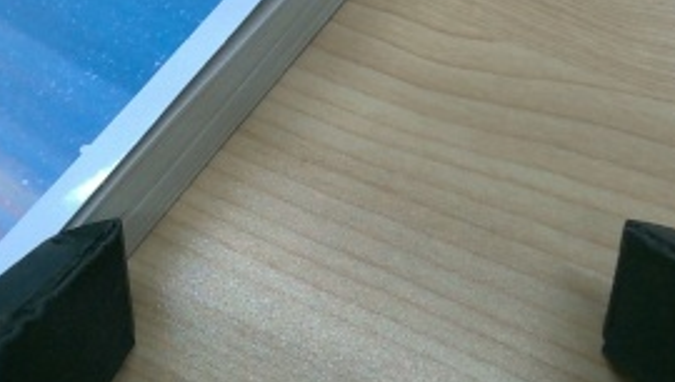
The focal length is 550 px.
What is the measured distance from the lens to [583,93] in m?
0.128

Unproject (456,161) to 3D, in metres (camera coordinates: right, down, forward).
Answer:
(0.025, -0.006, 0.118)

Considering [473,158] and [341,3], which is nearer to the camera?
[473,158]

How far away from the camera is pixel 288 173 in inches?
4.56

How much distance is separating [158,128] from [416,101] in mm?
59

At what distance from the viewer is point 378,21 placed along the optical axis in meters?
0.138

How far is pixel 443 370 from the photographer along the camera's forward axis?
0.096 meters

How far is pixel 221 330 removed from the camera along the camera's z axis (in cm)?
9.9

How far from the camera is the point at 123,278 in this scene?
0.264 ft

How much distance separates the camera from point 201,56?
10.1 cm

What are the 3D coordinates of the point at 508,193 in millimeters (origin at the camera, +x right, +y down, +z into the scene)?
(36, 1, 115)

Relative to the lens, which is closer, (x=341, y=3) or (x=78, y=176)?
(x=78, y=176)

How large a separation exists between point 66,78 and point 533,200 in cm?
9.5

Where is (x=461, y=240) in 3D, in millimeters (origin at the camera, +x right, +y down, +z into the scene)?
(25, 10, 109)

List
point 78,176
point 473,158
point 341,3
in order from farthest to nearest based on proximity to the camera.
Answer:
point 341,3 → point 473,158 → point 78,176

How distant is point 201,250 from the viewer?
10.7 cm

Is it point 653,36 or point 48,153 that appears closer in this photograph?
point 48,153

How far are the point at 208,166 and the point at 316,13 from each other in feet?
0.147

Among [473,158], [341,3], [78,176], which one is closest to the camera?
[78,176]

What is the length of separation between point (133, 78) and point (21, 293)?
5.1 centimetres

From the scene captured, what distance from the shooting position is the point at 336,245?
10.8 cm

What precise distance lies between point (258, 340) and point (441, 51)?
8.1cm
